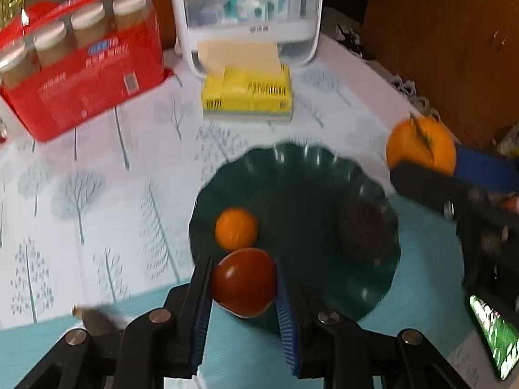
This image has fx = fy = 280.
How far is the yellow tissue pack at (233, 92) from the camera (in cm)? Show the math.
True span ≈ 13.1 cm
Edge pixels: (201, 92), (291, 92)
Span in pixels = 291 − 201 = 90 px
Distance = focal length × true span ÷ span in pixels = 280 × 13.1 ÷ 90 = 40.8 cm
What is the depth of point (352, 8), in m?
2.10
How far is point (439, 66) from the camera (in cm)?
128.8
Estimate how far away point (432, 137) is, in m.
0.11
